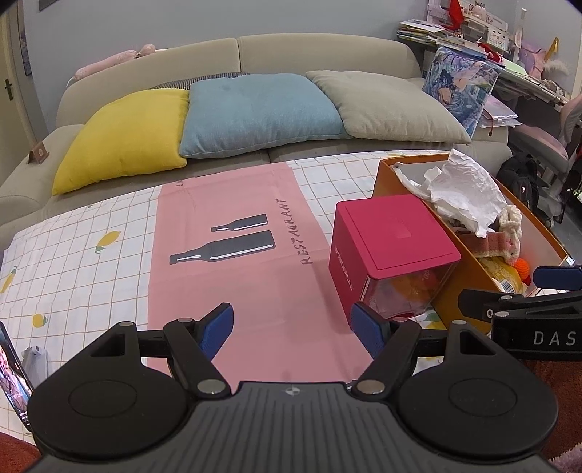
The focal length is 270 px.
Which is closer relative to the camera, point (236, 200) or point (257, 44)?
point (236, 200)

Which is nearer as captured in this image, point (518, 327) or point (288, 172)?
point (518, 327)

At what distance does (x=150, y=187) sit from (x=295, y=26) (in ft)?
3.912

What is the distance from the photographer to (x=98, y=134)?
0.568m

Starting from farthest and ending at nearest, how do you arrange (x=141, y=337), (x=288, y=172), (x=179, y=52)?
(x=179, y=52) > (x=288, y=172) > (x=141, y=337)

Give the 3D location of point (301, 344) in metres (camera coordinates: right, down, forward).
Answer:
(0.010, 0.124, 0.321)

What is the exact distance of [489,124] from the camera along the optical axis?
0.762 meters

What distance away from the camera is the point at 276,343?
1.057ft

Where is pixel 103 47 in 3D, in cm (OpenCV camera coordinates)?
(-98.9, -102.8, 87.2)

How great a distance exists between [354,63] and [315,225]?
3.697 ft

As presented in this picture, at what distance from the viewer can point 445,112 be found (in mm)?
696

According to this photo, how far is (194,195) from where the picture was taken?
0.527m

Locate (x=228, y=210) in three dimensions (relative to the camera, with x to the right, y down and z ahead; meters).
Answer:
(-0.120, -0.061, 0.494)

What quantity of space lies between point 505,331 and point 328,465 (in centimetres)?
10.6

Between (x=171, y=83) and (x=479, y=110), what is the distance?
3.880 feet

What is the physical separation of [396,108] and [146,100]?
2.424 ft

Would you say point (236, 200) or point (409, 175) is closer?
point (409, 175)

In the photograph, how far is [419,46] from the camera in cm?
114.7

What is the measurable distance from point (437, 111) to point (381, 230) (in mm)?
659

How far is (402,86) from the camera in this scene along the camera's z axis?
0.777 metres

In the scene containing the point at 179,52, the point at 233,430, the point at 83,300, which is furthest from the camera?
the point at 179,52

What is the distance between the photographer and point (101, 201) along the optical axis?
538 mm

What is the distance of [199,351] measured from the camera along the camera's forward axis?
0.253ft
